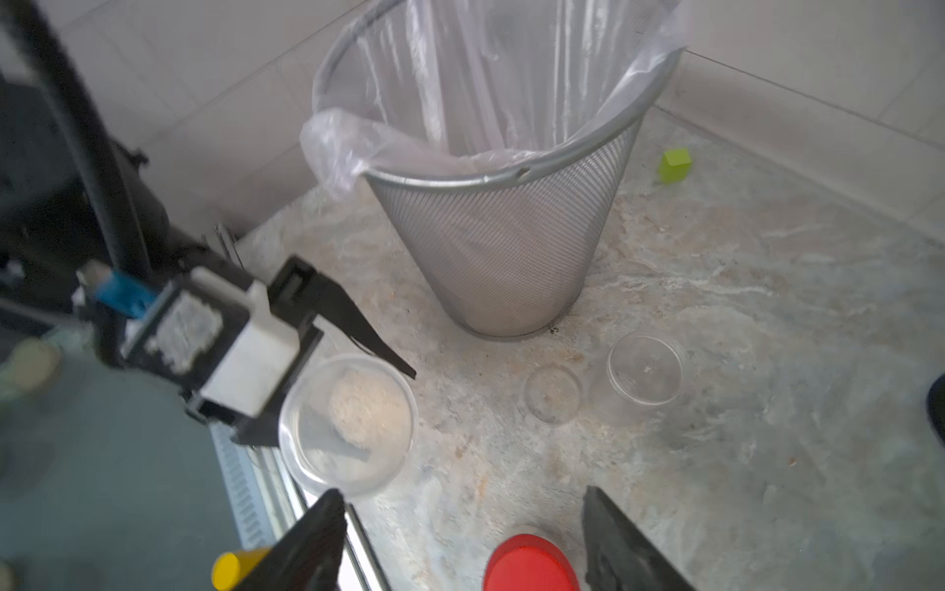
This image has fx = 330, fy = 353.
The straight-line distance between the gripper tips and the lid at pixel 529,565 is 190 millimeters.
The distance from the fingertips to the yellow cylinder is 386 millimeters.
